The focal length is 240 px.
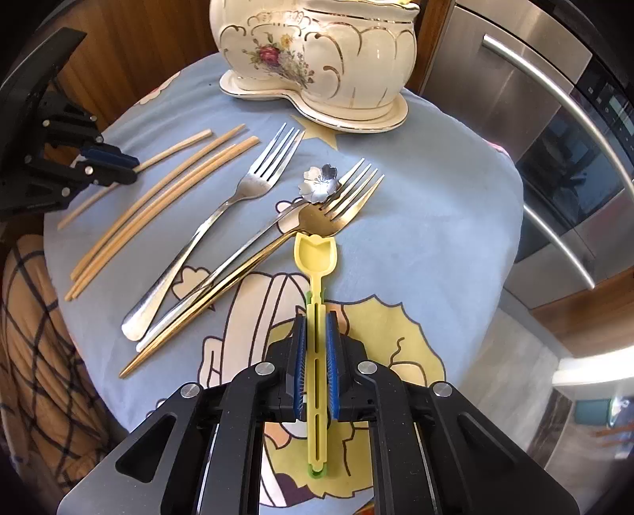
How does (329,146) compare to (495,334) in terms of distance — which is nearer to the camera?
(329,146)

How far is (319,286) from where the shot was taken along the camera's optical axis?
131 mm

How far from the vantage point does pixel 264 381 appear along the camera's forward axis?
0.236 feet

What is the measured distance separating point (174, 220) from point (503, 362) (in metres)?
0.94

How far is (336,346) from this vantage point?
0.299 feet

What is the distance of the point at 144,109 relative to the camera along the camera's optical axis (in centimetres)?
19.4

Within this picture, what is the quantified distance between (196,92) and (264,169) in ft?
0.52

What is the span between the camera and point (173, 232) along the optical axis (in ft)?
0.47

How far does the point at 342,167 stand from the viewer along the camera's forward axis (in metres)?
0.17

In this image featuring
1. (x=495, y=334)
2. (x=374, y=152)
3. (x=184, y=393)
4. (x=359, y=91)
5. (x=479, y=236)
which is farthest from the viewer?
(x=495, y=334)

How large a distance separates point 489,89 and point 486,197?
0.789 ft

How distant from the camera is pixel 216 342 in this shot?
12.2 cm

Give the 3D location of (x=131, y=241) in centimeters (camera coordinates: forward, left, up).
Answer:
(13.9, 13.5, 1.5)

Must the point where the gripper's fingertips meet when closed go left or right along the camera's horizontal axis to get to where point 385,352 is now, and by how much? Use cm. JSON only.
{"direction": "right", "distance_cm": 3.6}

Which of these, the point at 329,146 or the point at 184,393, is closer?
the point at 184,393

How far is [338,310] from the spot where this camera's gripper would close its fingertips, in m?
0.01

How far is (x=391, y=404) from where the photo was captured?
0.200 feet

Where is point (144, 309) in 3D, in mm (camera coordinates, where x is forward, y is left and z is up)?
(124, 110, -30)

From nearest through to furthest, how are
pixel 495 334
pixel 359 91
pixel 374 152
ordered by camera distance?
pixel 359 91 → pixel 374 152 → pixel 495 334

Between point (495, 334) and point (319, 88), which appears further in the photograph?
point (495, 334)

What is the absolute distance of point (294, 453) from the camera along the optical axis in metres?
0.10

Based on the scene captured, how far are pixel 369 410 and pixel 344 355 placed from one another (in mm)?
26

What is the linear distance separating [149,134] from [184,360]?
0.21 meters

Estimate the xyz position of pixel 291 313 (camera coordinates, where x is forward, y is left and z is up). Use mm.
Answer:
(130, 14, -28)

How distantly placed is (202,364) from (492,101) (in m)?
0.46

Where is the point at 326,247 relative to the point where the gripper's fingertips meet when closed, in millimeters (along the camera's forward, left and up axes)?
(11, -4, 45)

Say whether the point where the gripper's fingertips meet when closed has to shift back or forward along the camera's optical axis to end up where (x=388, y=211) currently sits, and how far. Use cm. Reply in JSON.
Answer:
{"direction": "forward", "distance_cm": 2.5}
